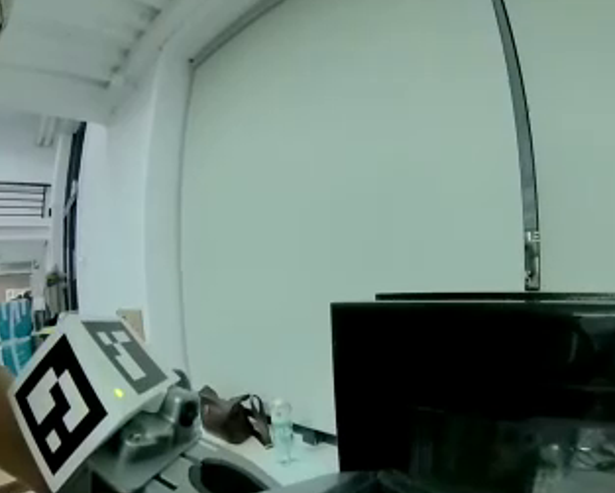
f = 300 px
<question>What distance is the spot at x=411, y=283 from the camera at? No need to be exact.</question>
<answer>0.8 m</answer>
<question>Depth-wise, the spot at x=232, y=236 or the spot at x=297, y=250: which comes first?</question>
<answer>the spot at x=297, y=250</answer>
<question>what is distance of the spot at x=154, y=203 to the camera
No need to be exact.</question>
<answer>1.7 m</answer>
